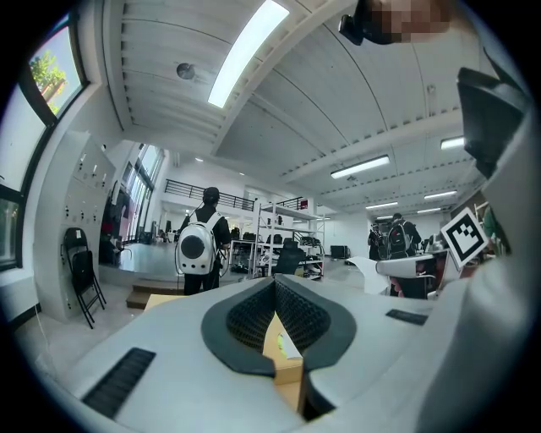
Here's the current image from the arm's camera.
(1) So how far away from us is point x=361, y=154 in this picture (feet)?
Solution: 6
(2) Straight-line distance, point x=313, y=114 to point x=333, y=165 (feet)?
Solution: 5
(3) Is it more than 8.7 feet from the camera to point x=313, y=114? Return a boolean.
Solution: False
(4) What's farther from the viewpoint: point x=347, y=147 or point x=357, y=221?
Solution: point x=357, y=221
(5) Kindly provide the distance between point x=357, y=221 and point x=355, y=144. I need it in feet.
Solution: 13
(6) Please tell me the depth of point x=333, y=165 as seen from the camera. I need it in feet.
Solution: 8
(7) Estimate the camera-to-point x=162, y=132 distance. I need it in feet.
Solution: 5
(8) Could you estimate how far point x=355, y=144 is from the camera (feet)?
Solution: 6
